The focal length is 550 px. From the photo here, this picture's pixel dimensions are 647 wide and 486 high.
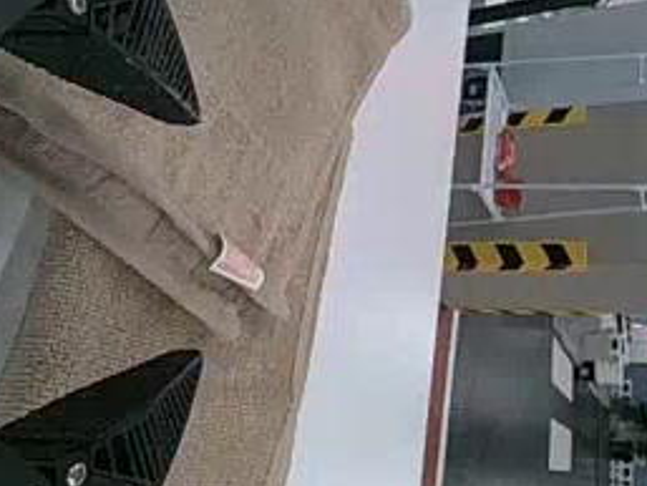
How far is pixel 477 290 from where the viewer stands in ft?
8.223

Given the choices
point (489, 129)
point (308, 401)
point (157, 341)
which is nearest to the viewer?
point (157, 341)

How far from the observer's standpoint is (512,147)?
2.036 metres

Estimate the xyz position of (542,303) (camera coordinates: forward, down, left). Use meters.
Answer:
(2.525, 0.294, -1.058)

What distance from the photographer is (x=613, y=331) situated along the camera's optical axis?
7.455 m

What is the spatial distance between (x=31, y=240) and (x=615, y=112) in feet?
7.730

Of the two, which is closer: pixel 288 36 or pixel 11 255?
pixel 11 255

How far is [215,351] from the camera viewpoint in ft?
0.868

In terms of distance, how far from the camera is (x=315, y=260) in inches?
13.17

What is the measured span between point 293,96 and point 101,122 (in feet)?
0.398

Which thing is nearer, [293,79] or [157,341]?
[157,341]

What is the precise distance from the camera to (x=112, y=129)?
0.212 meters

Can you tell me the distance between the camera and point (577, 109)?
2179mm

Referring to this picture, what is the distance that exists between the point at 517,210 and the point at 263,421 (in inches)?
79.24

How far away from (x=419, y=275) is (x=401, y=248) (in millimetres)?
44

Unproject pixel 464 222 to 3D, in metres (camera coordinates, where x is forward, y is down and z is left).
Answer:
(2.210, -0.083, -0.586)

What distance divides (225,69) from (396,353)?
0.916ft

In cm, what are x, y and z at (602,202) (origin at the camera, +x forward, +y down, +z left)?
(197.1, -15.5, -107.5)

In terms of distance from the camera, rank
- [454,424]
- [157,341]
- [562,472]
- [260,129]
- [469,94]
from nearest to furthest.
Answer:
[157,341]
[260,129]
[469,94]
[454,424]
[562,472]

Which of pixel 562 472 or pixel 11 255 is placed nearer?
pixel 11 255

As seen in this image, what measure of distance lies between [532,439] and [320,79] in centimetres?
539.2

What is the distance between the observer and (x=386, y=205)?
44.3 cm

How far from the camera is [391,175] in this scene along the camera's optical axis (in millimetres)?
453
